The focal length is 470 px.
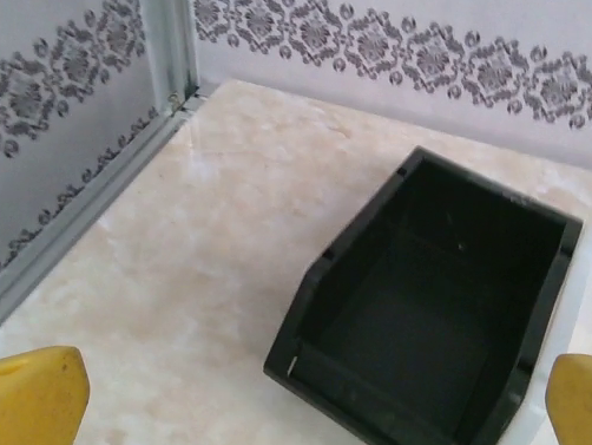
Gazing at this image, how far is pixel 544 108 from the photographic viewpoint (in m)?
0.429

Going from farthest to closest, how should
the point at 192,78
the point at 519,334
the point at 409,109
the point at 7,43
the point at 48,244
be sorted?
the point at 192,78 → the point at 409,109 → the point at 48,244 → the point at 7,43 → the point at 519,334

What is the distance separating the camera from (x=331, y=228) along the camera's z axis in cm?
38.1

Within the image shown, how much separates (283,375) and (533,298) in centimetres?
15.0

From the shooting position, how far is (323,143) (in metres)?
0.454

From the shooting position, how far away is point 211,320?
0.320 metres

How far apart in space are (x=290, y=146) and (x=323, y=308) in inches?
8.22

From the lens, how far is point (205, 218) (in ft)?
1.251

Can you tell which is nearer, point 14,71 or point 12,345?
point 12,345

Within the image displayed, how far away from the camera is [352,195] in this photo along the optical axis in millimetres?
408

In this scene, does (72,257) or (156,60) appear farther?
(156,60)

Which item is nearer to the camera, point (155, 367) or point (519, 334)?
point (519, 334)

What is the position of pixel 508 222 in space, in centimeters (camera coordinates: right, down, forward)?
(14.5, 0.0, 30.9)

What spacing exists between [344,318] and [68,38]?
31.6cm

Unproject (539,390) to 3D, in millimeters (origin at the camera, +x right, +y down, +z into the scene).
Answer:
(114, 79, 215)

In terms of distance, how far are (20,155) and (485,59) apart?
0.409 metres

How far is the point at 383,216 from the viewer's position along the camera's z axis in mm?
305

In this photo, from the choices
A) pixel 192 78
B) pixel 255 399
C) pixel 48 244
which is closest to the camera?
pixel 255 399

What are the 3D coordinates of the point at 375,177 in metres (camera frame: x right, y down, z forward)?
(0.074, -0.041, 0.425)

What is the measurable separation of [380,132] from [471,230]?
0.568ft

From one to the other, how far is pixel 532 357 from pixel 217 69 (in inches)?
17.16

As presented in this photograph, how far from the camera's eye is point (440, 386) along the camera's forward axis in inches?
11.55

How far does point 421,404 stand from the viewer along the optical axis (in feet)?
0.937
